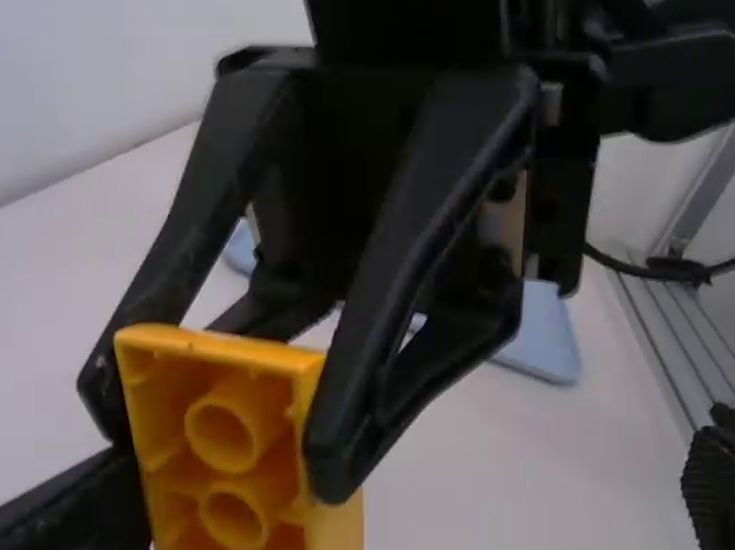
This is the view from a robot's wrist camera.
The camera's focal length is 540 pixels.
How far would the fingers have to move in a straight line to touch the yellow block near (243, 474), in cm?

3.1

